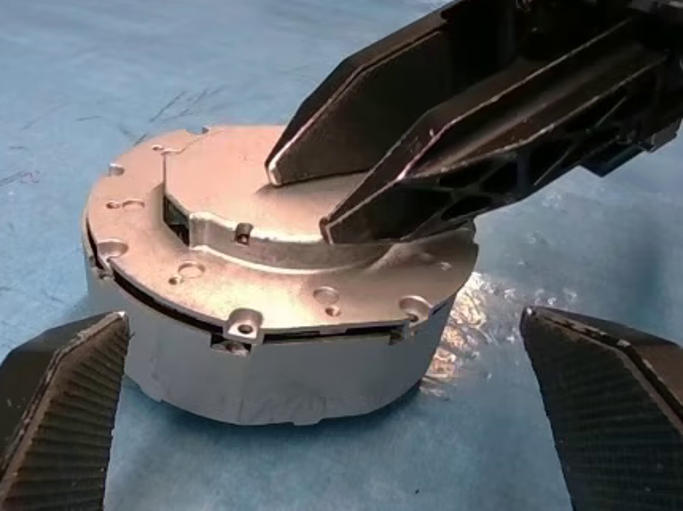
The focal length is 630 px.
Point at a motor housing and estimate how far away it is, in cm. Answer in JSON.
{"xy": [261, 366], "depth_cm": 12.3}
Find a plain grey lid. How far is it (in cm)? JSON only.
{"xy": [198, 228], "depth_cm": 13.3}
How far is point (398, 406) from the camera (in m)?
0.15
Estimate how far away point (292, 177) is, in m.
0.15
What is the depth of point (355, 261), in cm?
13.2
